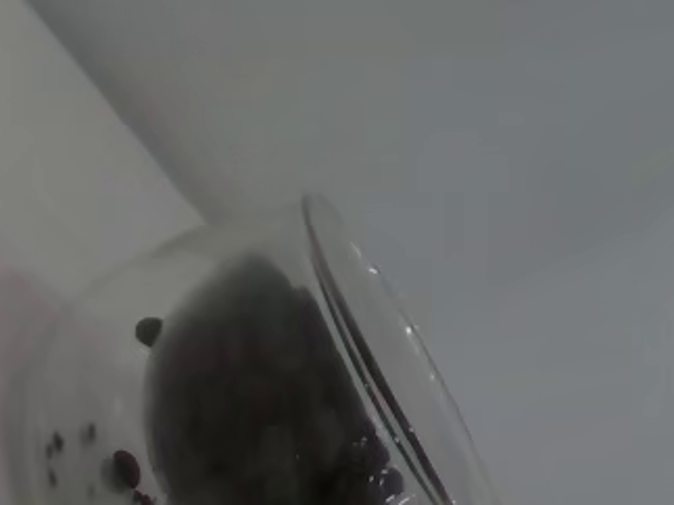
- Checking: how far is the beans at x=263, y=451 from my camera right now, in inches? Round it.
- 9 in
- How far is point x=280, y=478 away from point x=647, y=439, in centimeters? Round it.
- 50 cm
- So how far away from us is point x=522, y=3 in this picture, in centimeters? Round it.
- 50 cm
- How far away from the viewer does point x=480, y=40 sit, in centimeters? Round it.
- 51 cm
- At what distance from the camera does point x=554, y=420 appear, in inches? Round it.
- 26 in
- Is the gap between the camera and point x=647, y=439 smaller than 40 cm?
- No
